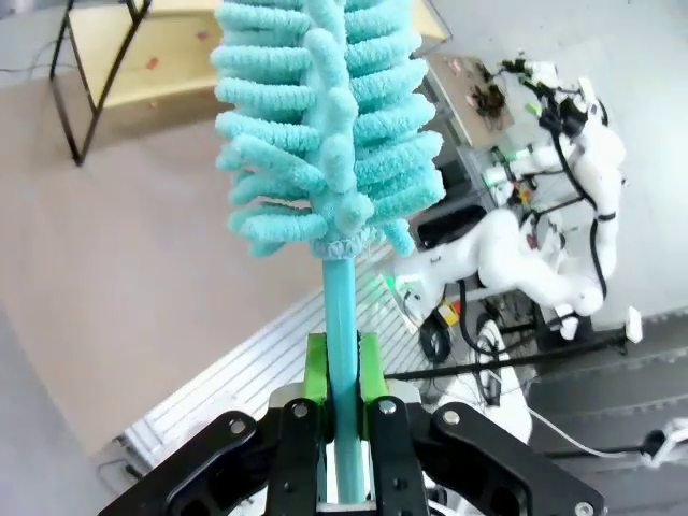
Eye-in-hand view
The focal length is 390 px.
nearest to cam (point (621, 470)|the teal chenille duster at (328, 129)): the teal chenille duster at (328, 129)
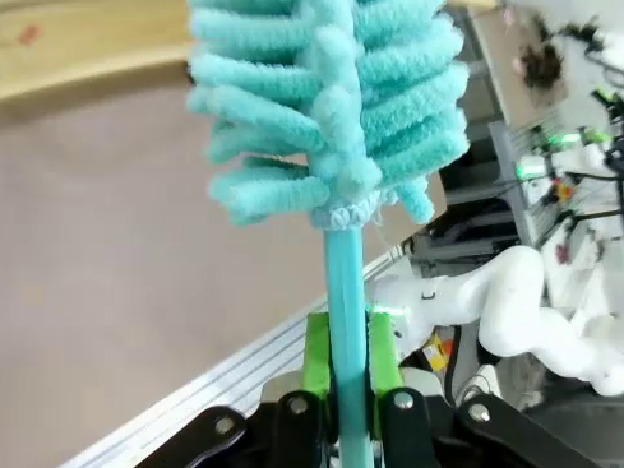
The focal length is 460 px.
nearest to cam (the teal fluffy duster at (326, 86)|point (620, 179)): the teal fluffy duster at (326, 86)
